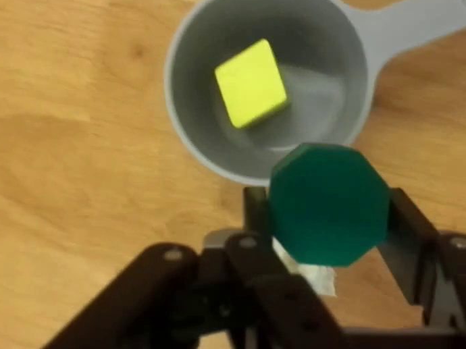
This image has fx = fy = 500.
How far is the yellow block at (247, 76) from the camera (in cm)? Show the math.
Physical size ≈ 3.2 cm
Opposite edges: (239, 52), (262, 119)
Size in the image = √((262 - 239)² + (119 - 52)²) = 71 px
Distance from the camera = focal length · physical size / size in the image = 500 · 3.2 / 71 = 22.5 cm
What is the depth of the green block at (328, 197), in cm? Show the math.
Physical size ≈ 3.9 cm
Opposite edges: (326, 266), (331, 144)
Size in the image = √((331 - 326)² + (266 - 144)²) = 122 px
Distance from the camera = focal length · physical size / size in the image = 500 · 3.9 / 122 = 16.0 cm
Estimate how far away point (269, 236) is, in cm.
13.1
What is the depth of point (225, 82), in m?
0.23
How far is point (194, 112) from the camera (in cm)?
23.3
